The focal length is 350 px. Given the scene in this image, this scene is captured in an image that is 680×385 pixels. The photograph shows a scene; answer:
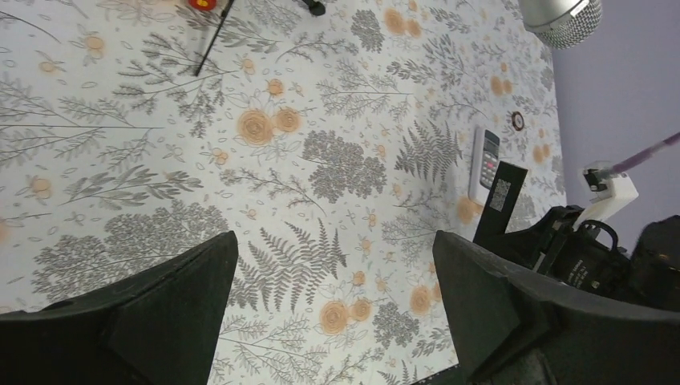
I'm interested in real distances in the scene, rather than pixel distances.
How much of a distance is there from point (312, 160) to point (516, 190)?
26.3 centimetres

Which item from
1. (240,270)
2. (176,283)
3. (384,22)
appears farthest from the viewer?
(384,22)

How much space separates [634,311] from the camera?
63 millimetres

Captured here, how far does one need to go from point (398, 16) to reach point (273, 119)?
28.0 cm

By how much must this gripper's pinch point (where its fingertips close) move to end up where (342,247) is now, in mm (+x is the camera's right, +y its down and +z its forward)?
(3, 44, 277)

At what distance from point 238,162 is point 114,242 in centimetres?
13.4

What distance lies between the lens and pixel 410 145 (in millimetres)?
510

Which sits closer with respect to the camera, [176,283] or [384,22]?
[176,283]

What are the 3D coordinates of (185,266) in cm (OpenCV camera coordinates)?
(-4.5, 2.0, 9.9)

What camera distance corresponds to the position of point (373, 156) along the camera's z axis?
46.7cm

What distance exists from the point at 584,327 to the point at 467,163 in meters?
0.557

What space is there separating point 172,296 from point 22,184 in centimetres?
27.1

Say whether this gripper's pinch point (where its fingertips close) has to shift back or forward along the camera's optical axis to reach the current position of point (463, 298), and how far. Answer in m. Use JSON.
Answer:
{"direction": "back", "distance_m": 0.034}

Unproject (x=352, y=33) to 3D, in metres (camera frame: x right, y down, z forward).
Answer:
(0.015, -0.221, 0.466)

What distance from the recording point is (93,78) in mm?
297

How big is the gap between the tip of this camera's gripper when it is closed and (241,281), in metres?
0.238

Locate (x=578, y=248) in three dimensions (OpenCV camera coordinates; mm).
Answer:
(250, 55, 360)

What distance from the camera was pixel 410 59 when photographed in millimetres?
527

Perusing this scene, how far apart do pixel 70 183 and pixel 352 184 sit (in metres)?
0.288

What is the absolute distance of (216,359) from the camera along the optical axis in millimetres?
333

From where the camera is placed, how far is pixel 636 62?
695 mm

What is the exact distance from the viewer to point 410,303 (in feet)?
1.579

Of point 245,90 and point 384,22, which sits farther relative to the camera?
point 384,22

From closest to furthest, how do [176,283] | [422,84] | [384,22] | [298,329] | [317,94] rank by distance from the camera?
[176,283] → [298,329] → [317,94] → [384,22] → [422,84]

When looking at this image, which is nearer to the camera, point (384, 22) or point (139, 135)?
point (139, 135)

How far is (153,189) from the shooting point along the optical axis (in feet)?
1.037

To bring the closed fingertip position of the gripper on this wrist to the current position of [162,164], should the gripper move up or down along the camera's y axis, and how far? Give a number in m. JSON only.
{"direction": "up", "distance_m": 0.049}
